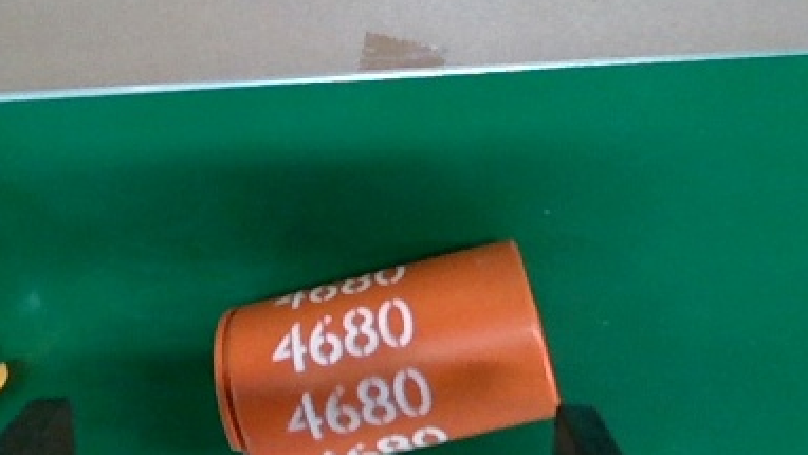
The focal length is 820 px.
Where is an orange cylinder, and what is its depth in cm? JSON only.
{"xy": [379, 356], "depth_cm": 19.4}
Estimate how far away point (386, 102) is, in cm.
22.1
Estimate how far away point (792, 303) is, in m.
0.221
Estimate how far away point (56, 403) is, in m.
0.146
